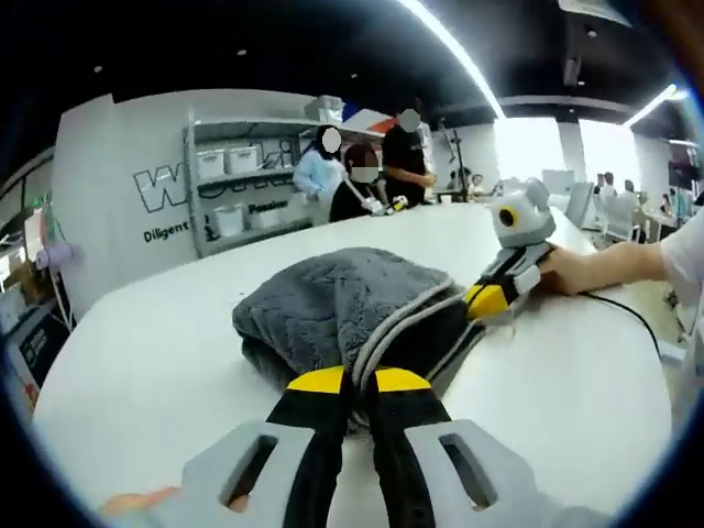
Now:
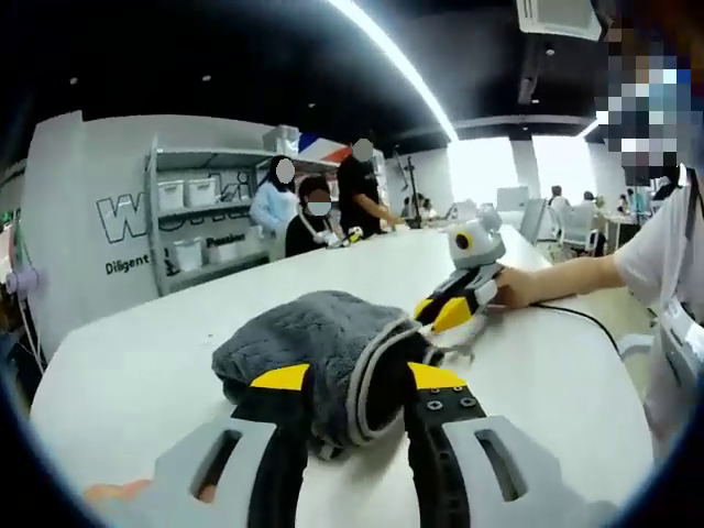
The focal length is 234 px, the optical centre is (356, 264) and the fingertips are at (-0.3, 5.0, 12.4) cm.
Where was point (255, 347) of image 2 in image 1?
[277, 301]
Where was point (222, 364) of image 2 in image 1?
[241, 320]
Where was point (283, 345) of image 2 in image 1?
[309, 301]
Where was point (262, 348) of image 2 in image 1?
[285, 303]
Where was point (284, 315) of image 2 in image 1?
[312, 267]
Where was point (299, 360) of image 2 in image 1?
[326, 318]
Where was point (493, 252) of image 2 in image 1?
[540, 230]
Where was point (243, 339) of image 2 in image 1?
[266, 293]
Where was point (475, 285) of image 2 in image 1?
[516, 270]
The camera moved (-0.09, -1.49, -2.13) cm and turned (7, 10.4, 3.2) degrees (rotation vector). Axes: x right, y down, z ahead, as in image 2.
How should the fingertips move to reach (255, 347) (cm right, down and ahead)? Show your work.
In image 1: (277, 301)
Lens distortion: too large to triangulate
Estimated depth ≈ 16.2 cm
Right of the camera ≈ -7.9 cm
Down from the camera ≈ 6.4 cm
Offset = (right, down, depth) - fingertips = (-7.9, 6.4, 16.2) - (-0.3, 5.0, 12.4) = (-7.6, 1.4, 3.8) cm
Between the fingers? no
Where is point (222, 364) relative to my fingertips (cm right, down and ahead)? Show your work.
In image 1: (241, 320)
Lens distortion: too large to triangulate
Estimated depth ≈ 15.8 cm
Right of the camera ≈ -11.1 cm
Down from the camera ≈ 8.3 cm
Offset = (right, down, depth) - fingertips = (-11.1, 8.3, 15.8) - (-0.3, 5.0, 12.4) = (-10.8, 3.3, 3.4) cm
Between the fingers? no
